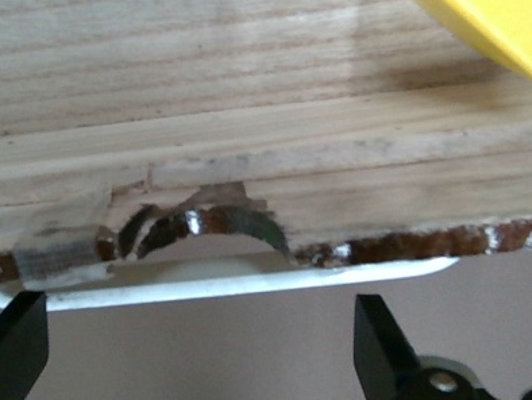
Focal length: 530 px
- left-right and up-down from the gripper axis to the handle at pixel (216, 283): 0 centimetres to the right and 1 centimetre up
